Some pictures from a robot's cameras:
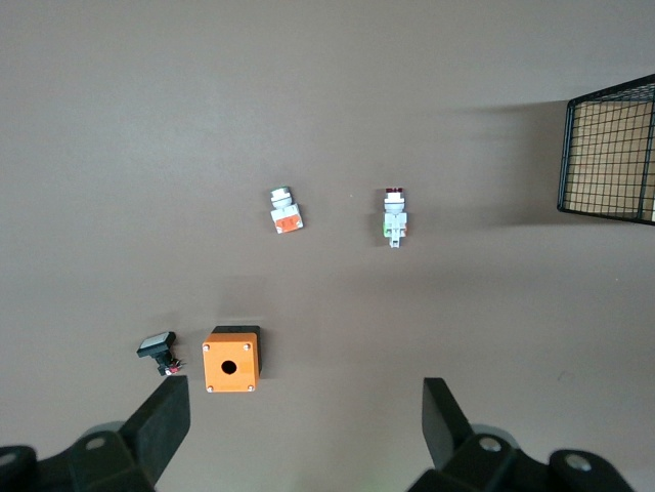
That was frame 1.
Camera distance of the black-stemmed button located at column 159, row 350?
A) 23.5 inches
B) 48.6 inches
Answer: A) 23.5 inches
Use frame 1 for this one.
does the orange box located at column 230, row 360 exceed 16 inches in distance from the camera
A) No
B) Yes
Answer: B) Yes
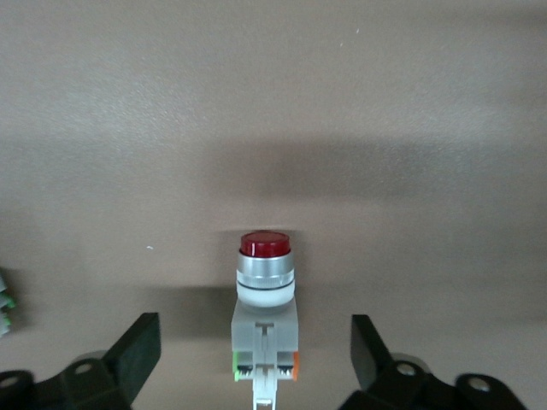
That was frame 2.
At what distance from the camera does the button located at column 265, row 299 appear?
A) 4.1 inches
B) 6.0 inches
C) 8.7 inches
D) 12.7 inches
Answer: B) 6.0 inches
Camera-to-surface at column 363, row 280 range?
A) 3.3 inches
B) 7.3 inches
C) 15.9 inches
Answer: B) 7.3 inches
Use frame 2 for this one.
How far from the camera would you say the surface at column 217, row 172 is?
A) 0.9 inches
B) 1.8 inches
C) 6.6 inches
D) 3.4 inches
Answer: C) 6.6 inches
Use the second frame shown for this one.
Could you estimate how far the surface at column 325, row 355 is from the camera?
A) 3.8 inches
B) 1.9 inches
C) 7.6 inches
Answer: C) 7.6 inches
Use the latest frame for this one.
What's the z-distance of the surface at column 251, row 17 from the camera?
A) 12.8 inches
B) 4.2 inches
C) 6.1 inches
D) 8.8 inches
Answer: C) 6.1 inches
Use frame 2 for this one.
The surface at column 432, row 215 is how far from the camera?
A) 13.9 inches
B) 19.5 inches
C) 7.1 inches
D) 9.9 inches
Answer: C) 7.1 inches
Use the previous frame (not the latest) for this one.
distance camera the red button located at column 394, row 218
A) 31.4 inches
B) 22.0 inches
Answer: B) 22.0 inches
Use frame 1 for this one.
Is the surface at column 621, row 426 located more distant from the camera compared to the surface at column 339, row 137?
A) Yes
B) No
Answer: A) Yes
